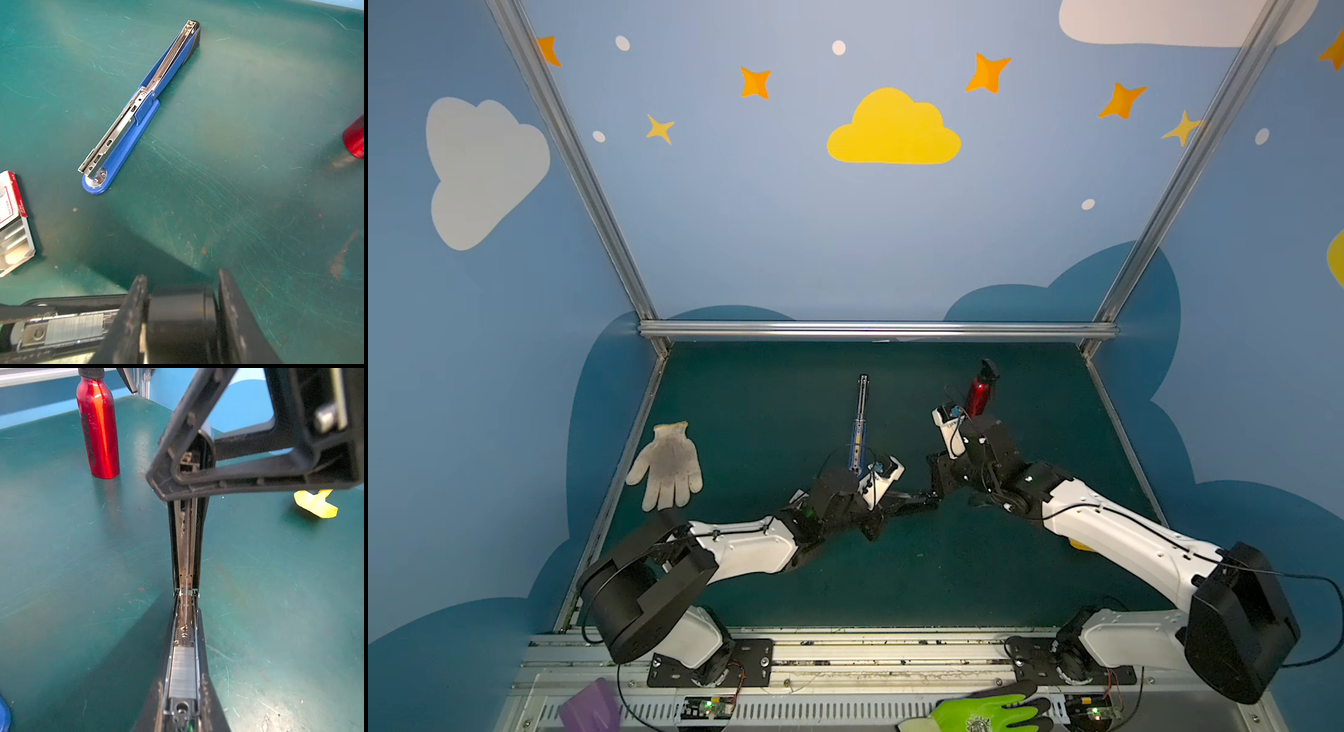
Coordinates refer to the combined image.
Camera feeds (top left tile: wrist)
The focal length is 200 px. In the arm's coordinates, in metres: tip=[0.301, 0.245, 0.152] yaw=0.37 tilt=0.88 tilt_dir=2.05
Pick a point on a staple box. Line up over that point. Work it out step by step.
Staple box: at (5, 217)
Where the gripper would land: (174, 283)
Offset right in the image ≈ -0.228 m
Offset up in the image ≈ 0.056 m
Image right, in the arm's axes = (cos(yaw), sin(yaw)) = (cos(0.37), sin(0.37)) = (0.932, 0.362)
Image up, in the arm's axes = (-sin(yaw), cos(yaw)) = (-0.362, 0.932)
Move = offset right × image right + offset up × image up = -0.228 × (0.932, 0.362) + 0.056 × (-0.362, 0.932) = (-0.233, -0.030) m
New position = tip + move = (0.301, 0.245) + (-0.233, -0.030) = (0.068, 0.215) m
Distance to move = √((-0.233)² + (-0.030)²) = 0.235 m
Lined up before the move (within 0.02 m)? 0.235 ≥ 0.02, so no
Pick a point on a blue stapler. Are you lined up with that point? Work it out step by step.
Blue stapler: at (136, 110)
Where the gripper would land: (174, 283)
Offset right in the image ≈ -0.065 m
Offset up in the image ≈ 0.179 m
Image right, in the arm's axes = (cos(yaw), sin(yaw)) = (cos(0.37), sin(0.37)) = (0.932, 0.362)
Image up, in the arm's axes = (-sin(yaw), cos(yaw)) = (-0.362, 0.932)
Move = offset right × image right + offset up × image up = -0.065 × (0.932, 0.362) + 0.179 × (-0.362, 0.932) = (-0.125, 0.143) m
New position = tip + move = (0.301, 0.245) + (-0.125, 0.143) = (0.176, 0.388) m
Distance to move = √((-0.125)² + 0.143²) = 0.190 m
Lined up (within 0.02 m)? 0.190 ≥ 0.02, so no
